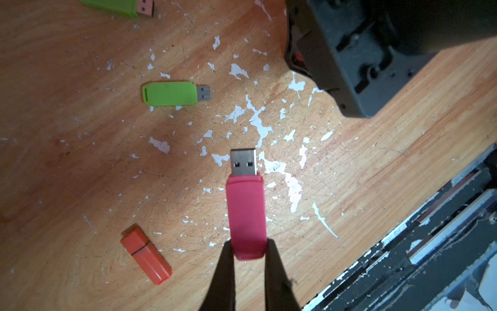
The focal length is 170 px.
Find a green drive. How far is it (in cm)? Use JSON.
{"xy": [169, 93], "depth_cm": 14.8}
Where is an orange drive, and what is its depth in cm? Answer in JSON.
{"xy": [146, 254], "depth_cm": 16.1}
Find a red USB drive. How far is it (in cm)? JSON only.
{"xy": [246, 215], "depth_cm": 8.3}
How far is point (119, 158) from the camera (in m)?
0.155
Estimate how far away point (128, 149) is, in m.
0.156
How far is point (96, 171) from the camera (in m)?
0.154
